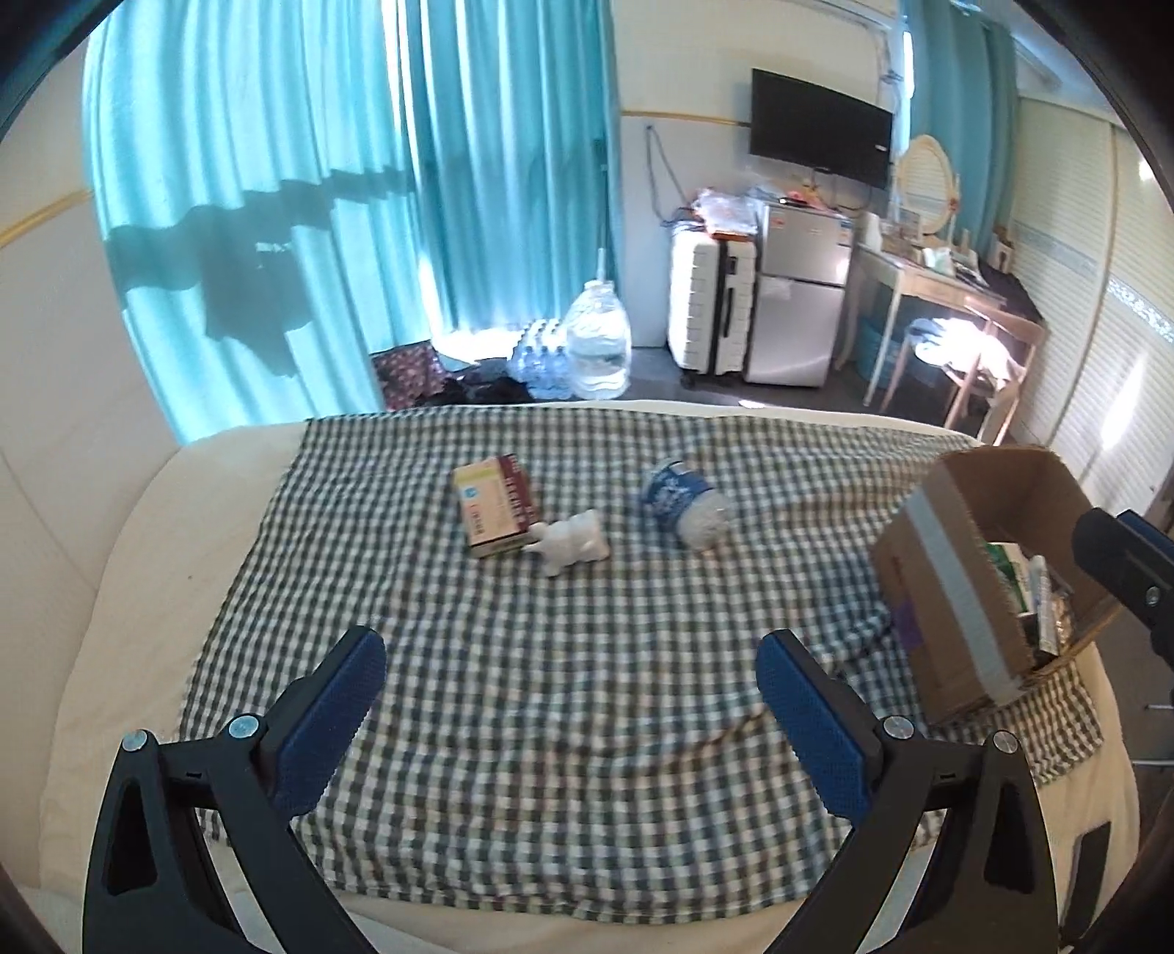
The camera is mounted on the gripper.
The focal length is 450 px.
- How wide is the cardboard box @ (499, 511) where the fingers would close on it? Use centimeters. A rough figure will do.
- roughly 8 centimeters
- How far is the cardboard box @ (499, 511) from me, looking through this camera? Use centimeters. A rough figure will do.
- Roughly 46 centimeters.
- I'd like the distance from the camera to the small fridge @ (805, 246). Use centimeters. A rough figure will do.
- I'd estimate 136 centimeters.
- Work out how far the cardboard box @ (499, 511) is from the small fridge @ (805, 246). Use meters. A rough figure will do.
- My estimate is 1.65 meters.
